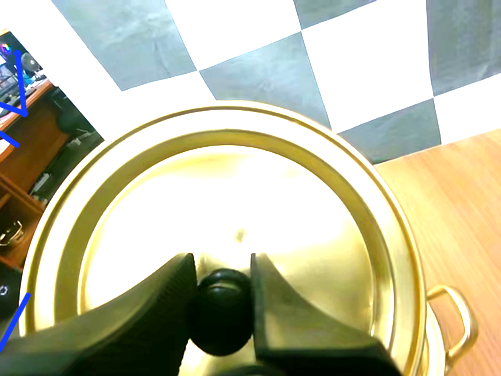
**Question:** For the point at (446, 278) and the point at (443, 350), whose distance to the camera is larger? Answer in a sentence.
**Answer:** Comparing the point at (443, 350) and the point at (446, 278), the more distant object is the point at (446, 278).

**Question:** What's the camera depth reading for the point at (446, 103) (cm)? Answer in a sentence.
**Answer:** The camera sees the point at (446, 103) at a depth of 45.4 centimeters.

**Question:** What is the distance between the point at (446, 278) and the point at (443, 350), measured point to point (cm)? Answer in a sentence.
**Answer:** The point at (446, 278) and the point at (443, 350) sit about 12.3 centimeters from each other.

